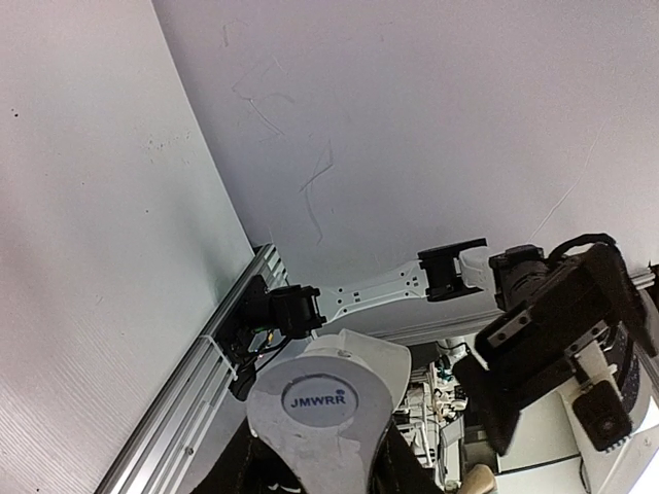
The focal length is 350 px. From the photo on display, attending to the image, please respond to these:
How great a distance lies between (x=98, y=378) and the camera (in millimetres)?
329

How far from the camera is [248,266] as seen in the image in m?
0.71

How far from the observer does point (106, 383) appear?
0.34m

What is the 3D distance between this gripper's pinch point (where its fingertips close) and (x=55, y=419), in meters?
0.35

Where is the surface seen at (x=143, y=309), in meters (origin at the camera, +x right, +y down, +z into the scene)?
(-0.239, 0.092, 0.427)

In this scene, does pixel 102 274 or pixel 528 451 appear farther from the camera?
pixel 528 451

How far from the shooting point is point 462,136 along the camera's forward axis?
589mm

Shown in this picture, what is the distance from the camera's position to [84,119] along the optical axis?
379 mm

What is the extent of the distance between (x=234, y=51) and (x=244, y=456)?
2.248ft

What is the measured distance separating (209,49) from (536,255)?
2.137 feet

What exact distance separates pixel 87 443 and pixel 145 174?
1.251ft

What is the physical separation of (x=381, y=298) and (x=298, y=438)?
516mm

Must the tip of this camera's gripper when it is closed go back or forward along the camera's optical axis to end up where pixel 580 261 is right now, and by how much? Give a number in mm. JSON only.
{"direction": "forward", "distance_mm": 86}

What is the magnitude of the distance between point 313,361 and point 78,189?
423 millimetres

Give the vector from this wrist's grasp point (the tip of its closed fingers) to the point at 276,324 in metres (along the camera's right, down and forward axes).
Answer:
(-0.077, 0.093, 0.499)

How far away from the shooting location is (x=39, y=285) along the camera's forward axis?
0.29 meters

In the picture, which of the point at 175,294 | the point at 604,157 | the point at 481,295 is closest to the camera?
the point at 175,294

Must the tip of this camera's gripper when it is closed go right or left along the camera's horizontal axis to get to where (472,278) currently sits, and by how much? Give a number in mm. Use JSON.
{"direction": "right", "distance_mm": 227}

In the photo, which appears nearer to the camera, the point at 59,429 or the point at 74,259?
the point at 59,429

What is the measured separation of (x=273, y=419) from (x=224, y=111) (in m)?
0.68

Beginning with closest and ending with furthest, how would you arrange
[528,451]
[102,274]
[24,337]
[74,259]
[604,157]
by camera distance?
[24,337] < [74,259] < [102,274] < [604,157] < [528,451]

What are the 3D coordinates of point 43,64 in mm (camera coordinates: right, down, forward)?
(-355, -227, 312)

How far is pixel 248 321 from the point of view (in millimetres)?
610

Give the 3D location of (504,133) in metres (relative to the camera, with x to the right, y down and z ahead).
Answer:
(0.338, -0.198, 0.566)

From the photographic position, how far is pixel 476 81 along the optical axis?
0.54 metres

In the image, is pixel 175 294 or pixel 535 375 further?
pixel 175 294

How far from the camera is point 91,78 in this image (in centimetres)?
39.2
